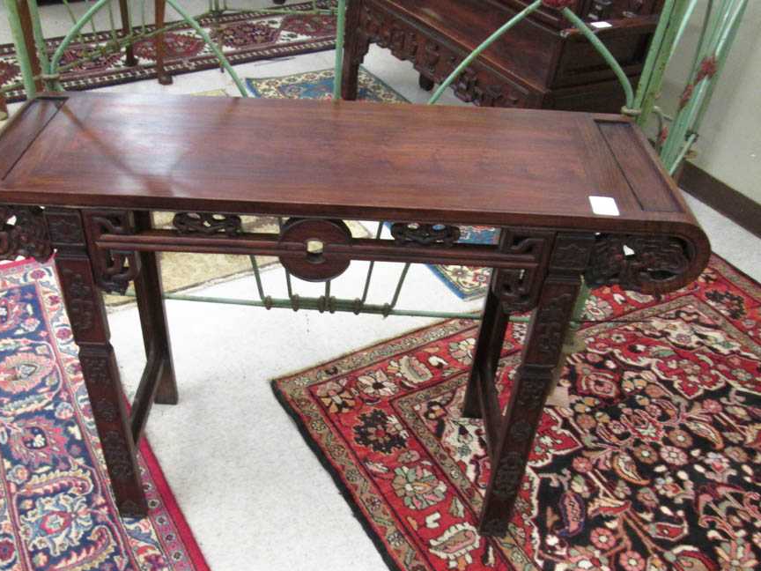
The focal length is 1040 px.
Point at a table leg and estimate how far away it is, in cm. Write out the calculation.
Pixel: (528, 399)
Endpoints: (489, 533), (565, 274)
Apparent span = √((565 - 489)² + (533 - 274)²) = 270 px
True span ≈ 47.0 cm
Distance from the camera = focal length × true span / apparent span = 1040 × 47.0 / 270 = 181.0 cm
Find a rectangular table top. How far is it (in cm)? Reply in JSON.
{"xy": [328, 161], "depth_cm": 167.4}
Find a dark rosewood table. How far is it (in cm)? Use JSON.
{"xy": [321, 183], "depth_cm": 161.2}
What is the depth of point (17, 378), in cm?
239.2
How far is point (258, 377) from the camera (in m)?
2.431
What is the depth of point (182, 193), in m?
1.575
